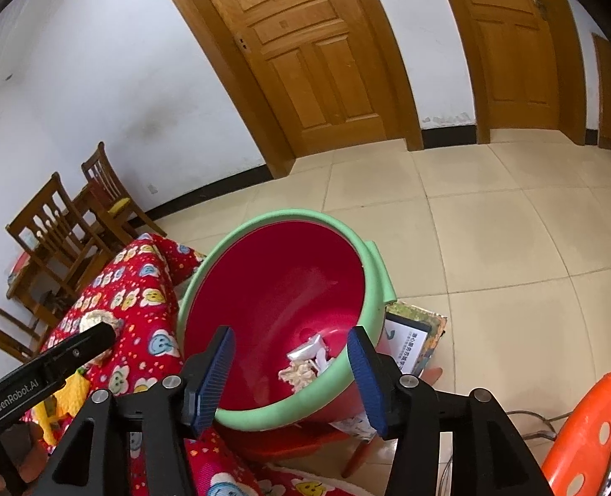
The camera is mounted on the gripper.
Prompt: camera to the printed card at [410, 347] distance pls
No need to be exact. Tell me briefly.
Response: Roughly 38 centimeters.

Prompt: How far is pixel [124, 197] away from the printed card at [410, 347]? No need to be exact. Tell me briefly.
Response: approx 191 centimeters

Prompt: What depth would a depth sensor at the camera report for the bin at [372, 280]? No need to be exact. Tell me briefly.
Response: Close to 21 centimeters.

